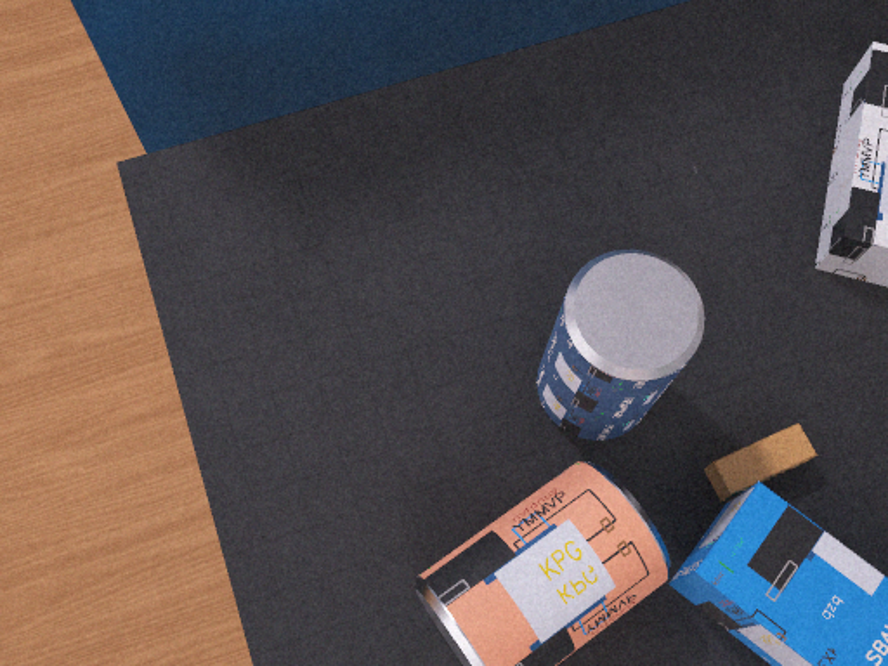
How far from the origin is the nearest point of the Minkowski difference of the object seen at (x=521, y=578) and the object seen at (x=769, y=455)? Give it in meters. 0.058 m
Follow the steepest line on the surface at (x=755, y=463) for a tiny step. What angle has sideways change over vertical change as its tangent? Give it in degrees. 90 deg
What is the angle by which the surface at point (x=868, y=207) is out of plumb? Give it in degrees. 90 deg
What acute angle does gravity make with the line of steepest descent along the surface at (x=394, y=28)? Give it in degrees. 0 deg
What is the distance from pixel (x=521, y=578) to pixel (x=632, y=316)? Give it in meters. 0.133 m
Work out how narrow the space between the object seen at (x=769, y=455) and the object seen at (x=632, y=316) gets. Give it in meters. 0.044 m
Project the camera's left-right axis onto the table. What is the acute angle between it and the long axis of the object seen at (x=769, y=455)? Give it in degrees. 24 deg
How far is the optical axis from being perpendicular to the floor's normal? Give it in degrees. 70 deg
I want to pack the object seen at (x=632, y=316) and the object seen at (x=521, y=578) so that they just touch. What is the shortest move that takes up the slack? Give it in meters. 0.022 m
